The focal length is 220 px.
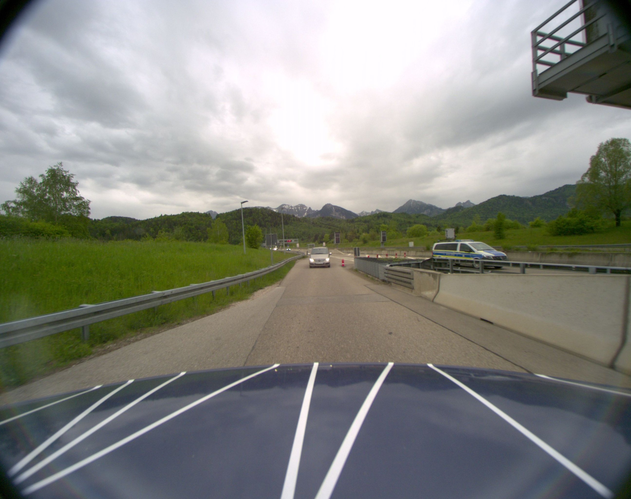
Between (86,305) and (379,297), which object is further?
(379,297)

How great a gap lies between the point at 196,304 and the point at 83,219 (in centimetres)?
3615

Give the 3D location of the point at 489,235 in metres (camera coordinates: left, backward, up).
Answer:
(-37.76, -48.48, 3.58)

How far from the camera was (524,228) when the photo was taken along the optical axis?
155 ft

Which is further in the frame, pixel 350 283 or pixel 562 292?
pixel 350 283

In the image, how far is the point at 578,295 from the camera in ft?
10.3

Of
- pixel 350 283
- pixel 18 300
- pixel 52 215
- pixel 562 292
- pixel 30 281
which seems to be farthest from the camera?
pixel 52 215

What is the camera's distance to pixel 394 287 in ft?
30.0

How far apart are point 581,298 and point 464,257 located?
1414 cm

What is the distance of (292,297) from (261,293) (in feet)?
5.91

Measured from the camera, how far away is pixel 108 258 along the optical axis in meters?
9.64

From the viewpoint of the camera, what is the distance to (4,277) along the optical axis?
5334 millimetres

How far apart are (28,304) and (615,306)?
10427 mm

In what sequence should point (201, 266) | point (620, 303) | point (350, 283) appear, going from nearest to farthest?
point (620, 303)
point (350, 283)
point (201, 266)

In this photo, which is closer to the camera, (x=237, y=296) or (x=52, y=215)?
(x=237, y=296)

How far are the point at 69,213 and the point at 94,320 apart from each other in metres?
39.4

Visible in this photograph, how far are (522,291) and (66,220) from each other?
1768 inches

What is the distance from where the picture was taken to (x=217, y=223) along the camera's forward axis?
5736 cm

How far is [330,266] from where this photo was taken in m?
21.1

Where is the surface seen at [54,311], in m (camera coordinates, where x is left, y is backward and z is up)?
(5.91, -4.99, -1.34)

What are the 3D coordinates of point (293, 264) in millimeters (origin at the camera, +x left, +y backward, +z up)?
(2565, -24551, -1412)

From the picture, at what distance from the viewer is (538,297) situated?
362 centimetres

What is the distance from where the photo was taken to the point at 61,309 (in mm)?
5134
